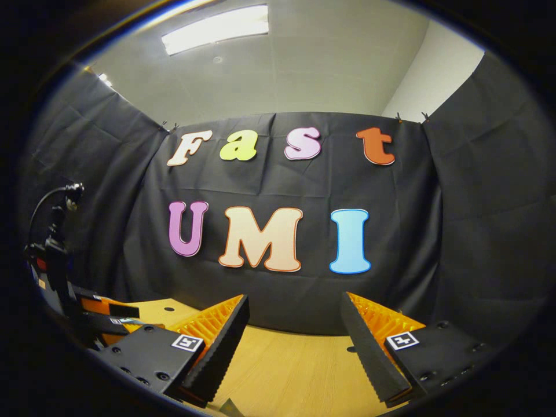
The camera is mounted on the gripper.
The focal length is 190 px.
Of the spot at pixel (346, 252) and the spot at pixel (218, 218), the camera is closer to the spot at pixel (346, 252).
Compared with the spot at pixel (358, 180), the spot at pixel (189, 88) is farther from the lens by 104.6 centimetres.
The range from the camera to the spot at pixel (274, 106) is 231.4 centimetres.
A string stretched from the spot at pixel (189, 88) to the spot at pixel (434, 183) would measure 297.0 centimetres.
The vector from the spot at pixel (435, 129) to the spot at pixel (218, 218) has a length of 134.7 centimetres.
